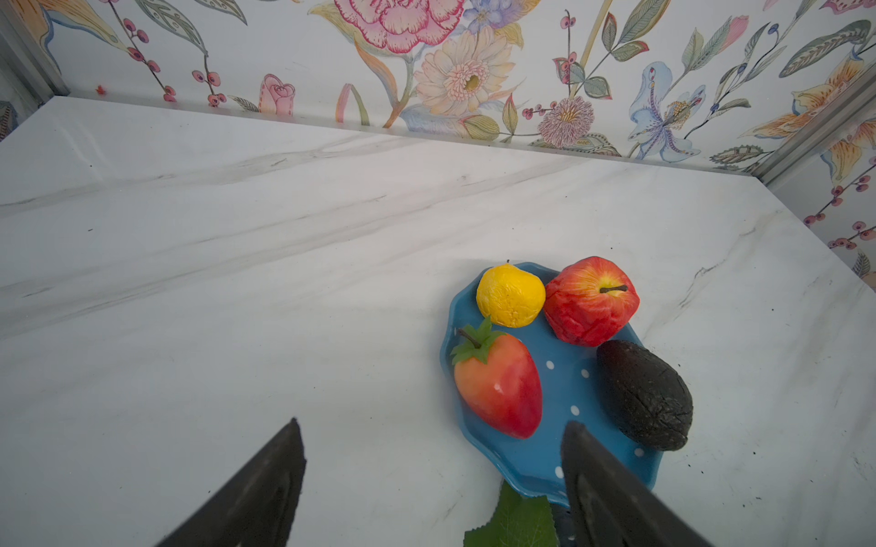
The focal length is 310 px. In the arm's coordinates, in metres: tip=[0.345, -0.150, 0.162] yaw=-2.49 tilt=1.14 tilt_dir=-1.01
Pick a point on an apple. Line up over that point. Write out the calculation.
Apple: at (590, 301)
Going straight down, the gripper lands at: (393, 486)
Offset right in the image: about 0.141 m
Offset up in the image: about 0.110 m
Image right, in the arm's axes = (cos(yaw), sin(yaw)) = (cos(-2.49), sin(-2.49)) = (-0.795, -0.606)
Image up, in the arm's axes = (-sin(yaw), cos(yaw)) = (0.606, -0.795)
Move = offset right * image right + offset up * image up = 0.141 * (-0.795, -0.606) + 0.110 * (0.606, -0.795) = (-0.045, -0.173) m
Goal = tip + move = (0.345, -0.150) + (-0.045, -0.173) = (0.300, -0.323) m
Distance to move = sqrt((-0.045)^2 + (-0.173)^2) = 0.179 m
Lined up already (within 0.02 m)? 0.179 >= 0.02, so no
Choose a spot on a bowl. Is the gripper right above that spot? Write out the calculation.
Bowl: at (568, 378)
Going straight down, the gripper lands at: (393, 486)
Offset right in the image: about 0.147 m
Offset up in the image: about 0.074 m
Image right, in the arm's axes = (cos(yaw), sin(yaw)) = (cos(-2.49), sin(-2.49)) = (-0.795, -0.606)
Image up, in the arm's axes = (-sin(yaw), cos(yaw)) = (0.606, -0.795)
Move = offset right * image right + offset up * image up = 0.147 * (-0.795, -0.606) + 0.074 * (0.606, -0.795) = (-0.072, -0.148) m
Goal = tip + move = (0.345, -0.150) + (-0.072, -0.148) = (0.273, -0.298) m
Distance to move = sqrt((-0.072)^2 + (-0.148)^2) = 0.165 m
Lined up (within 0.02 m)? 0.165 >= 0.02, so no
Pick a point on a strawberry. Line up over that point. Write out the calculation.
Strawberry: at (499, 388)
Going straight down, the gripper lands at: (393, 486)
Offset right in the image: about 0.062 m
Offset up in the image: about 0.047 m
Image right, in the arm's axes = (cos(yaw), sin(yaw)) = (cos(-2.49), sin(-2.49)) = (-0.795, -0.606)
Image up, in the arm's axes = (-sin(yaw), cos(yaw)) = (0.606, -0.795)
Move = offset right * image right + offset up * image up = 0.062 * (-0.795, -0.606) + 0.047 * (0.606, -0.795) = (-0.021, -0.075) m
Goal = tip + move = (0.345, -0.150) + (-0.021, -0.075) = (0.324, -0.225) m
Distance to move = sqrt((-0.021)^2 + (-0.075)^2) = 0.078 m
Lined up already (within 0.02 m)? 0.078 >= 0.02, so no
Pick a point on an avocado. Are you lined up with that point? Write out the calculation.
Avocado: at (644, 395)
Going straight down, the gripper lands at: (393, 486)
Offset right in the image: about 0.170 m
Offset up in the image: about 0.046 m
Image right, in the arm's axes = (cos(yaw), sin(yaw)) = (cos(-2.49), sin(-2.49)) = (-0.795, -0.606)
Image up, in the arm's axes = (-sin(yaw), cos(yaw)) = (0.606, -0.795)
Move = offset right * image right + offset up * image up = 0.170 * (-0.795, -0.606) + 0.046 * (0.606, -0.795) = (-0.107, -0.140) m
Goal = tip + move = (0.345, -0.150) + (-0.107, -0.140) = (0.238, -0.290) m
Distance to move = sqrt((-0.107)^2 + (-0.140)^2) = 0.176 m
Lined up (within 0.02 m)? 0.176 >= 0.02, so no
